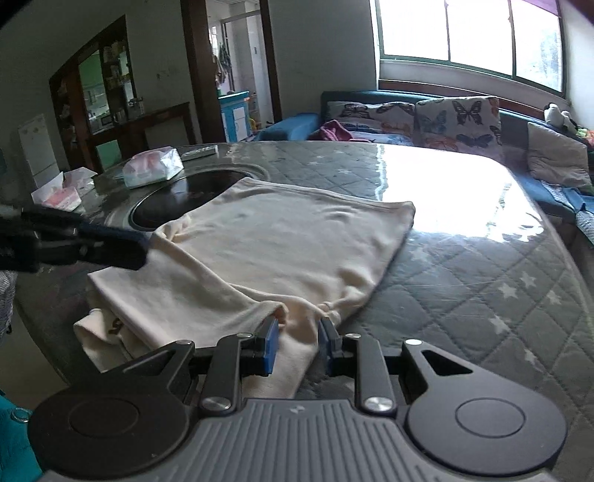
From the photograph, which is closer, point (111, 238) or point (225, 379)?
point (225, 379)

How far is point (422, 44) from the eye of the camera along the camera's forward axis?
181.0 cm

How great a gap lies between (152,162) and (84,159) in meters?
4.055

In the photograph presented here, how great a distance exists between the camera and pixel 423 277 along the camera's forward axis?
24.0cm

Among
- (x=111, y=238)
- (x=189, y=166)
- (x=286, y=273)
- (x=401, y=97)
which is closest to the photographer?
(x=111, y=238)

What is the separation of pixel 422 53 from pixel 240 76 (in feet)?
9.538

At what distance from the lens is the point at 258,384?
0.153 meters

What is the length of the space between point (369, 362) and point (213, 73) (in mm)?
2886

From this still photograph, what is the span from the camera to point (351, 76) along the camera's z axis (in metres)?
1.691

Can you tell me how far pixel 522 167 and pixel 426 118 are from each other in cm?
79.1

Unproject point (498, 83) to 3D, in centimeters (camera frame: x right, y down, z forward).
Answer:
(183.0, -160.8, 162.8)

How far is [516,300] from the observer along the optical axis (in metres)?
0.197

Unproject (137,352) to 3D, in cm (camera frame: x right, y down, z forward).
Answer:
(-12.5, 7.3, 17.9)

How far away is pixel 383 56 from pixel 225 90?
2.354 metres

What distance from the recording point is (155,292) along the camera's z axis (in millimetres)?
229

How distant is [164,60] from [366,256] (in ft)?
9.564

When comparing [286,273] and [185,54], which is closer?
[286,273]

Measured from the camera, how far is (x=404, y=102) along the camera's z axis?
1585 mm

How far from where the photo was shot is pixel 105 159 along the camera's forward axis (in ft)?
10.559

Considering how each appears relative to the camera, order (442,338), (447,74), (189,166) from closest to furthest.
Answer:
(442,338), (189,166), (447,74)

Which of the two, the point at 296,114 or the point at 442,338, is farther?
the point at 296,114

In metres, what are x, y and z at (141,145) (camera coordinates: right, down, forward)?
(-1.687, -1.213, 2.443)

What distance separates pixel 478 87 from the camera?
174.2 centimetres
